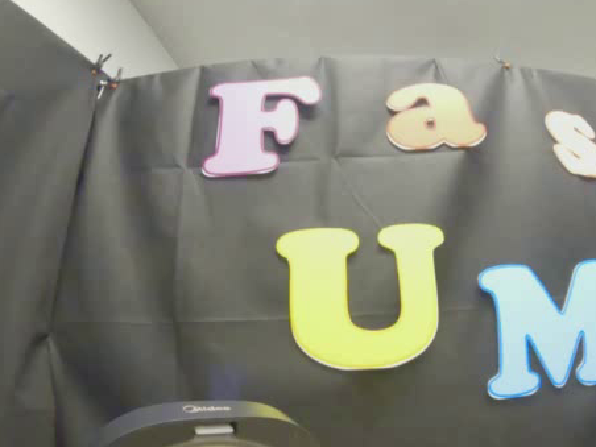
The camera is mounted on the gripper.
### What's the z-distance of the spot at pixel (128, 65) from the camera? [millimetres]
Approx. 2614 millimetres

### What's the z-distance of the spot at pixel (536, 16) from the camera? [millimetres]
Approx. 2182 millimetres

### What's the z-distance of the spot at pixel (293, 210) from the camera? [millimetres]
Approx. 975 millimetres

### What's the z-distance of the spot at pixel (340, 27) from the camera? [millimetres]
Approx. 2740 millimetres

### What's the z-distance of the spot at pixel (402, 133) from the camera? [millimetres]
Approx. 1071 millimetres

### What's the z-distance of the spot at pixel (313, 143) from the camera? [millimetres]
Approx. 1076 millimetres

